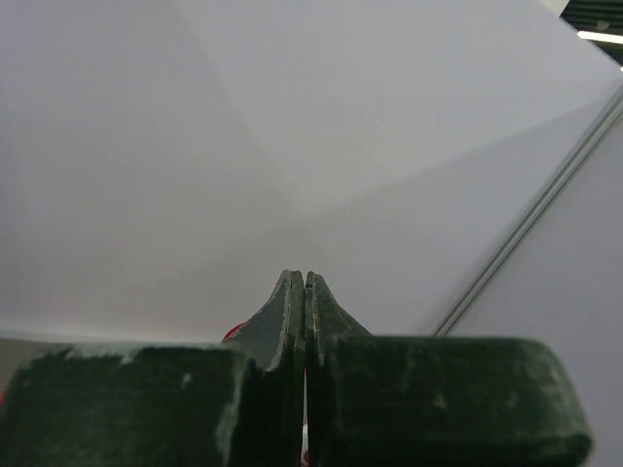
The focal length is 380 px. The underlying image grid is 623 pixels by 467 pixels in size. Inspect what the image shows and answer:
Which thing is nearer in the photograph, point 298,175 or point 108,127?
point 108,127

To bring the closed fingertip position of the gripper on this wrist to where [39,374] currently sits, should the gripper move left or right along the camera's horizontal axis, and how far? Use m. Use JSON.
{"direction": "left", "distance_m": 0.020}

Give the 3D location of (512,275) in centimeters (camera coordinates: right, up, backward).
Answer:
(51.0, -10.2, -96.7)

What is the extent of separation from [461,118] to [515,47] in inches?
6.20

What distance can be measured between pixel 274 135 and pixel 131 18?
273 millimetres

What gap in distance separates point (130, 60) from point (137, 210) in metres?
0.251

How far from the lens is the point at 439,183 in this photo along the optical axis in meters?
0.842

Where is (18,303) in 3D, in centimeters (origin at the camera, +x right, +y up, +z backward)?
(-55.7, -12.8, -71.4)

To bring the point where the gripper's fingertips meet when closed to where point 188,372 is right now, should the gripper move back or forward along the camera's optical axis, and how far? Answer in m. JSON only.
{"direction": "back", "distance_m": 0.117}

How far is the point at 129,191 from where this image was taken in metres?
0.663

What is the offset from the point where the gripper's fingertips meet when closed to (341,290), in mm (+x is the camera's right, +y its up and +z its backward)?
(73, -114, -779)

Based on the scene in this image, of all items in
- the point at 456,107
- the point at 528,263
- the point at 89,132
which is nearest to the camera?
the point at 89,132

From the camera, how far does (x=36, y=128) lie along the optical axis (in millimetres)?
576

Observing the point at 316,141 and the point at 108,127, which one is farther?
the point at 316,141

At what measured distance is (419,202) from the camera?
854 millimetres

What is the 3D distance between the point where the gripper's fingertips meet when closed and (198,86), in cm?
55.6

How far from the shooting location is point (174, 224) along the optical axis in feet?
2.354

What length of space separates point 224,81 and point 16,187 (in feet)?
1.238

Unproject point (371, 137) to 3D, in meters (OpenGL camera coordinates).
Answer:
(0.114, 0.190, -0.739)

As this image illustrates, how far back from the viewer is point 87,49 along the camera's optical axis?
0.544m

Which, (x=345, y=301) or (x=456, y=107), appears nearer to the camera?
(x=456, y=107)

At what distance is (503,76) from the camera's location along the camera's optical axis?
29.60 inches

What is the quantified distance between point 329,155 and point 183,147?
0.874 ft

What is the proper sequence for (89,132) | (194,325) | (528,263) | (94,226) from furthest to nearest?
(528,263) > (194,325) > (94,226) > (89,132)

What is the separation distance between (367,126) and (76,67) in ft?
1.586

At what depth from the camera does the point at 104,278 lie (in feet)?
2.418

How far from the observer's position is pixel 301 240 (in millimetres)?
819
